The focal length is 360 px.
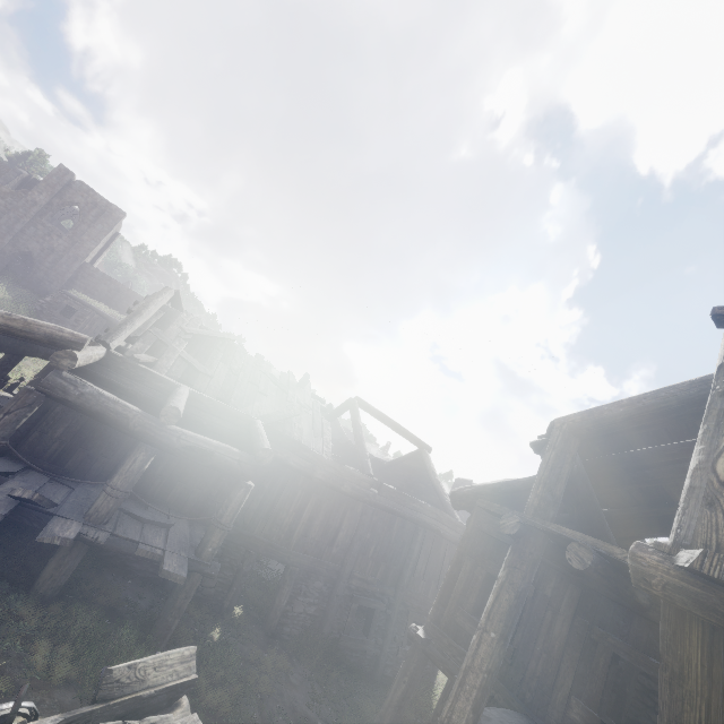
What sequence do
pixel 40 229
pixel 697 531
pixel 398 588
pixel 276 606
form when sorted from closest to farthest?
1. pixel 697 531
2. pixel 276 606
3. pixel 398 588
4. pixel 40 229

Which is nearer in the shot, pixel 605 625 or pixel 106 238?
pixel 605 625

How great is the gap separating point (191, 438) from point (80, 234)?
120 ft

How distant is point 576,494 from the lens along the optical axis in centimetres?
595

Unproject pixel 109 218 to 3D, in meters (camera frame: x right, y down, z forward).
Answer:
(-24.07, -13.63, 34.47)

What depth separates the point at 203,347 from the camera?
509 inches

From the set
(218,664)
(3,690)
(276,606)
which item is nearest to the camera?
(3,690)

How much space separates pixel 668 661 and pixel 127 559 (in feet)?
35.5

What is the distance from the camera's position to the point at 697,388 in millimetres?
4852

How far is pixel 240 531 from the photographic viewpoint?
10.3 metres

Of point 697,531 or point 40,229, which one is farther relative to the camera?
point 40,229

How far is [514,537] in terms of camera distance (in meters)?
5.35

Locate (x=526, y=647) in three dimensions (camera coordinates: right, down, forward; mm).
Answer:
(3018, 5237, 6637)

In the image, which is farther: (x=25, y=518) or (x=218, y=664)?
(x=218, y=664)

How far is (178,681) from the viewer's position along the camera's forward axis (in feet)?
16.5

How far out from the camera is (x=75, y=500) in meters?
7.59

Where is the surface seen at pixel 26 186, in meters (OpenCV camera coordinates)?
(-35.79, -18.77, 38.62)

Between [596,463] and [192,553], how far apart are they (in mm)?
8430

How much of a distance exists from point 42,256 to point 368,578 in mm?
38531

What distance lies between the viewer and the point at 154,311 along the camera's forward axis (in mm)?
12461

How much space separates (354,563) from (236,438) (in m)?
5.76

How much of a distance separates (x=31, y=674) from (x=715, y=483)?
27.2 feet

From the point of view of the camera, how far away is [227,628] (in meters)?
9.35
